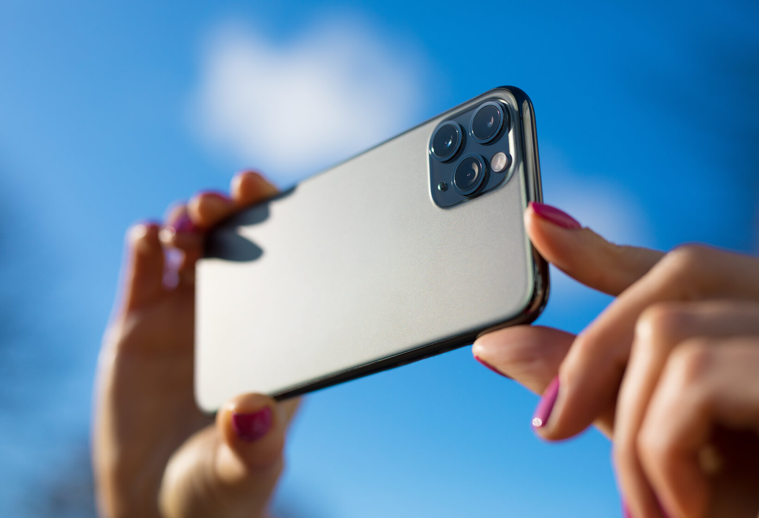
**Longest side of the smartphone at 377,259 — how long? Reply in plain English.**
End to end, the smartphone at 377,259 spans about 13.2 centimetres.

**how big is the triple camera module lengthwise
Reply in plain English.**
From one end to the other, the triple camera module is roughly 3.6 centimetres.

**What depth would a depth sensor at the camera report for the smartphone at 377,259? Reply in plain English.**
The distance from the camera to the smartphone at 377,259 is 18.2 centimetres.

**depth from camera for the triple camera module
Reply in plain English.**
Seen from the camera, the triple camera module lies at a depth of 16.8 centimetres.

